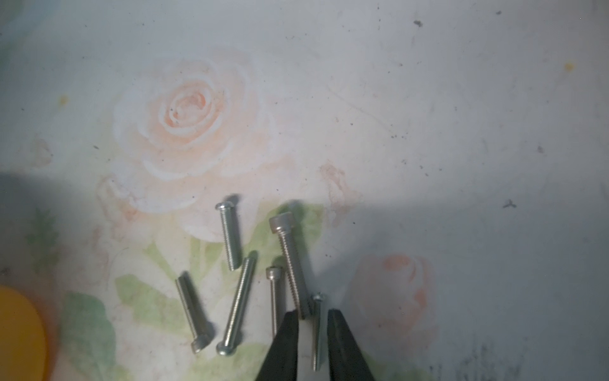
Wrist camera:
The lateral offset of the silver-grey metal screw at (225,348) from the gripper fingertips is 4.1 centimeters to the left.
